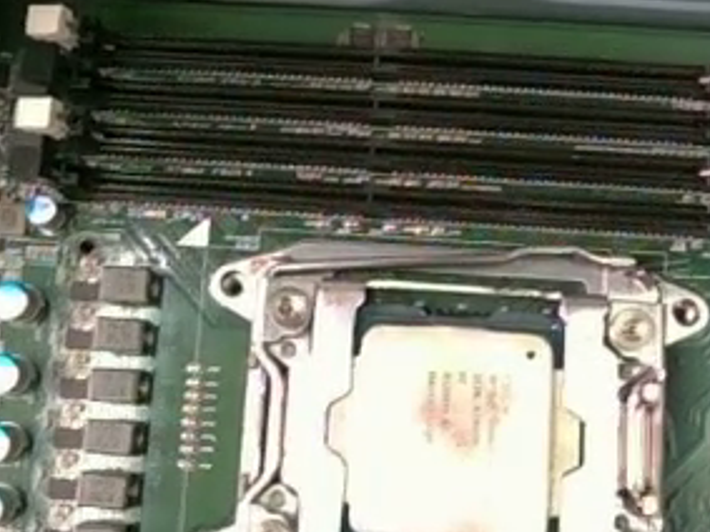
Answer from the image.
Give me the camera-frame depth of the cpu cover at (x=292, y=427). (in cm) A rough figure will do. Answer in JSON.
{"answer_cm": 20}
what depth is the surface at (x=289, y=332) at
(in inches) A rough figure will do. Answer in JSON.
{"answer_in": 8}
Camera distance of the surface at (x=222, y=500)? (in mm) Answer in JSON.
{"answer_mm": 203}
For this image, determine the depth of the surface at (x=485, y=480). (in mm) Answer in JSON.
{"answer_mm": 195}
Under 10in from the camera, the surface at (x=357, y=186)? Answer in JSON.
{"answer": true}
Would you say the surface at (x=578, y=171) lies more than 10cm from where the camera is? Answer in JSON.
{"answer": true}
